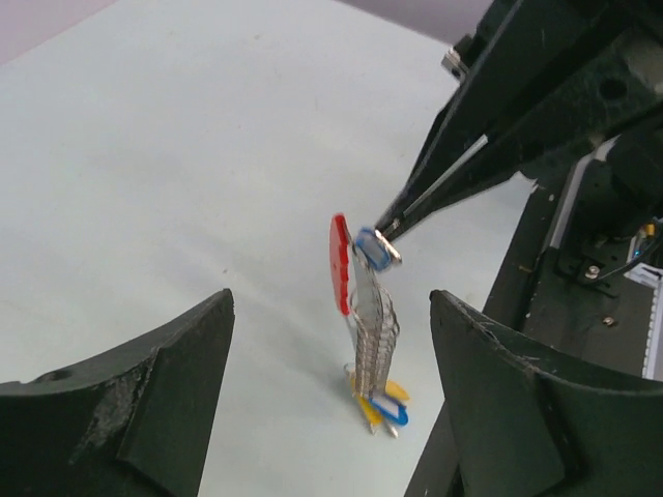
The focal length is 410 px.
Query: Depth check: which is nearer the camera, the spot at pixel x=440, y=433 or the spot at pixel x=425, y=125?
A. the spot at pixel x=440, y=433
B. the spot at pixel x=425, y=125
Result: A.
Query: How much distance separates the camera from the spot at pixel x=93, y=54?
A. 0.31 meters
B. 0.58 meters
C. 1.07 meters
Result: B.
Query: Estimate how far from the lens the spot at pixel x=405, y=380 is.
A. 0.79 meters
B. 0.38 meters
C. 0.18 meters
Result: B.
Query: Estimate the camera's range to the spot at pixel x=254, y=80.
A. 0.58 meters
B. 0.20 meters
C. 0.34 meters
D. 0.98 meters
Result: A.
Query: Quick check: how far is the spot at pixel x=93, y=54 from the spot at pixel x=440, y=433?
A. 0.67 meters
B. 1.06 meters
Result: A.
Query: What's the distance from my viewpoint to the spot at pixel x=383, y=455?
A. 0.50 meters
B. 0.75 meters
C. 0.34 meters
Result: C.
